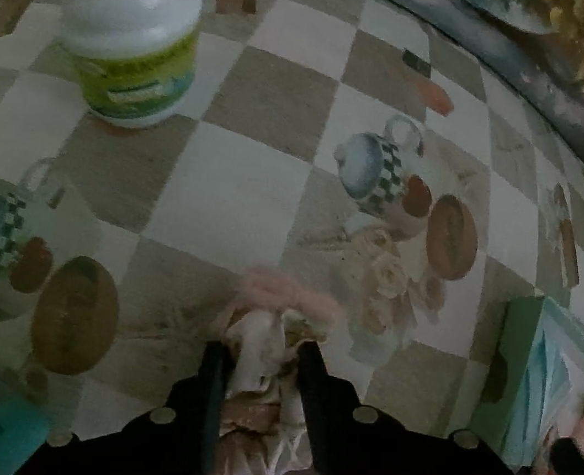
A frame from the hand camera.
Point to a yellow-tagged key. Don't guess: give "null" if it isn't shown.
null
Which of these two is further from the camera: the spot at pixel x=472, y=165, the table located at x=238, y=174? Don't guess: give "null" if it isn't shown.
spot at pixel x=472, y=165
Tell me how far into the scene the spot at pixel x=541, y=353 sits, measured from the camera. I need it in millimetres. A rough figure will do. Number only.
155
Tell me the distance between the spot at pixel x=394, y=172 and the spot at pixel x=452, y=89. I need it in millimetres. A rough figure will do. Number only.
115
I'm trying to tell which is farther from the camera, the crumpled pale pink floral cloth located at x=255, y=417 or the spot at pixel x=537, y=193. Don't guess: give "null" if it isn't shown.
spot at pixel x=537, y=193
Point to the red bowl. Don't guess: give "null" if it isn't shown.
null
